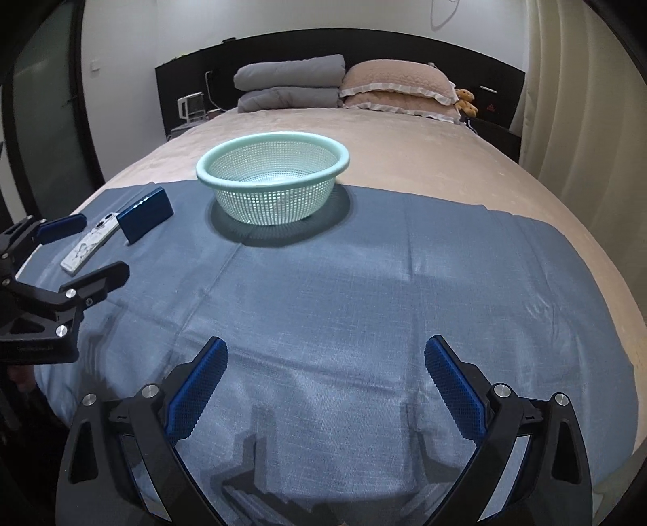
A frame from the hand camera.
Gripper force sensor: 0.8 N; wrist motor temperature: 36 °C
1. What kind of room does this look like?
A bedroom
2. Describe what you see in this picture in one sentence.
A pale green plastic basket sits on a blue-grey sheet spread over a bed, with black gripper jaws in the foreground, another gripper reaching in from the left near a white object and a dark blue one, and pillows at the far end.
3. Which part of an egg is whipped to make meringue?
The egg white
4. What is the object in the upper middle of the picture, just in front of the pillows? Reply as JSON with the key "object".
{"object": "pale green plastic basket"}
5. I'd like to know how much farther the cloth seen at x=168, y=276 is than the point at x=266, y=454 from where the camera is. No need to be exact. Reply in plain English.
The depth of the cloth seen at x=168, y=276 exceeds that of the point at x=266, y=454 by 0.12 m.
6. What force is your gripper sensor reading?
0.8 N
